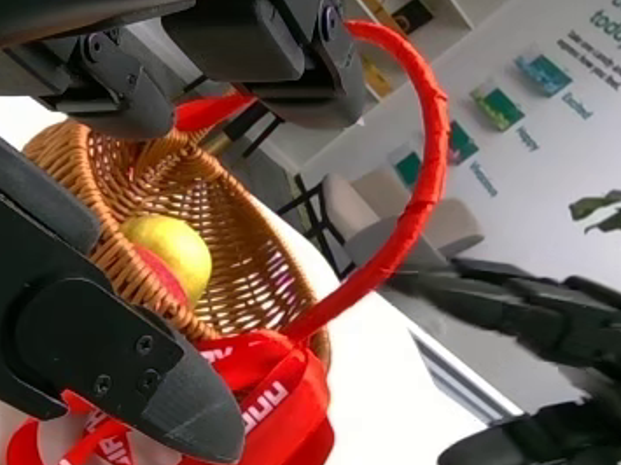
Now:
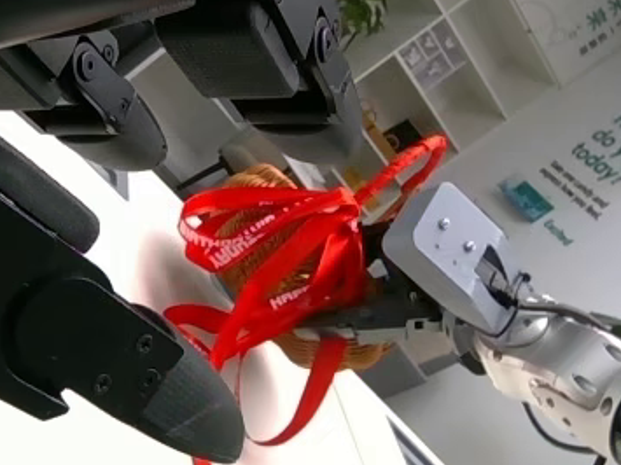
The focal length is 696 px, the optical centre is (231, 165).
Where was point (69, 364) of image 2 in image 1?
on the gripper
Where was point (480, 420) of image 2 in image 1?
hidden
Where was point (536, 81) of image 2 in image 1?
out of view
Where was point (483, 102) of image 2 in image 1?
out of view
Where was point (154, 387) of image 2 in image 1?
on the gripper
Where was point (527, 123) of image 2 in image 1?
out of view
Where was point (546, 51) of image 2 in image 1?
out of view
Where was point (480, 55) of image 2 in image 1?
out of view
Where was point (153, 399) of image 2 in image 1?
on the gripper
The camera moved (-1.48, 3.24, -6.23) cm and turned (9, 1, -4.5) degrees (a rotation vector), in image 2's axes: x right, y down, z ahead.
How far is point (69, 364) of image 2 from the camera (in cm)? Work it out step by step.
Match in image 1: it moves with the camera, so can't triangulate
Estimated depth ≈ 9.7 cm
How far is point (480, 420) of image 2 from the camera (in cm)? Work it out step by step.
Match in image 1: hidden, so can't triangulate
Estimated depth ≈ 293.2 cm
